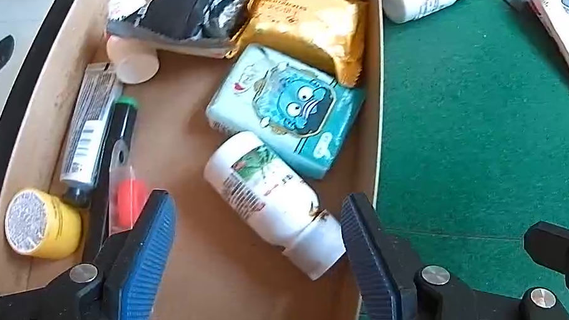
1. Working up from the photo's lower edge, would the teal pack at x=293, y=108 be met sooner than the white tube?
[A] yes
[B] no
A
2. If a visual-servo error is the white tube's pixel position minus the white bottle at x=271, y=196's, does the x part of that error point right or left?
[A] left
[B] right
B
3. Going from the top of the image toward the bottom, which do you get to later: the white tube or the white bottle at x=271, y=196?
[A] the white tube
[B] the white bottle
B
4. Suppose the lens faces south horizontally: is the white tube more to the east or west of the image centre?
[A] east
[B] west
B
5. If this photo were printed across a two-page spread, which page would the yellow tin at x=40, y=224 be on, left or right?
[A] left
[B] right
A
